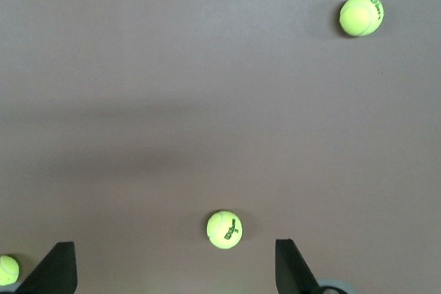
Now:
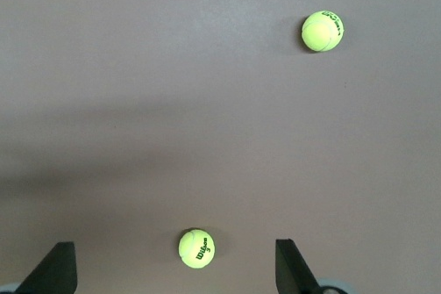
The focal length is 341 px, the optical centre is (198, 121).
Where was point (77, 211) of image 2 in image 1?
[110, 187]
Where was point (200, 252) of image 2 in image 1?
[228, 232]
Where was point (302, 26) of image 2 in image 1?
[340, 10]
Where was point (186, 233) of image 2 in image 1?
[214, 214]
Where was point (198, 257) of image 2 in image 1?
[226, 237]
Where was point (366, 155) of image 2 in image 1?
[400, 144]
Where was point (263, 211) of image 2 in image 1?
[292, 196]
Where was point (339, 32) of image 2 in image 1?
[379, 17]
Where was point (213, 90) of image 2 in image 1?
[247, 73]
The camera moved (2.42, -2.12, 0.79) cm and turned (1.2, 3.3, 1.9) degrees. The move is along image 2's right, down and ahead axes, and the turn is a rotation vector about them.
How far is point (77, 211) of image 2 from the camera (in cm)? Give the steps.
Match in image 1: (110, 187)
Lens distortion: small
With the camera's turn undone = (110, 187) rotated by (-1.2, -3.3, -1.9) degrees = (91, 199)
Disparity in x = 91 − 77 = 14 px
Pixels from centre = 91 − 198 = -107 px
Depth = (focal length × move right − pixels from centre × move ahead) ÷ disparity = (341 × 2.42 − (-107) × 0.79) ÷ 14 = (825.22 − (-84.53)) ÷ 14 = 909.75 ÷ 14 = 65.0 cm
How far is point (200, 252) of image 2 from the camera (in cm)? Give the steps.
Match in image 1: (228, 232)
Lens distortion: small
With the camera's turn undone = (228, 232) rotated by (-1.2, -3.3, -1.9) degrees = (212, 239)
Disparity in y = 239 − 252 = -13 px
Pixels from centre = 239 − 121 = 118 px
Depth = (focal length × move down − pixels from centre × move ahead) ÷ disparity = (341 × (-2.12) − 118 × 0.79) ÷ (-13) = (-722.92 − 93.22) ÷ (-13) = -816.14 ÷ (-13) = 62.8 cm
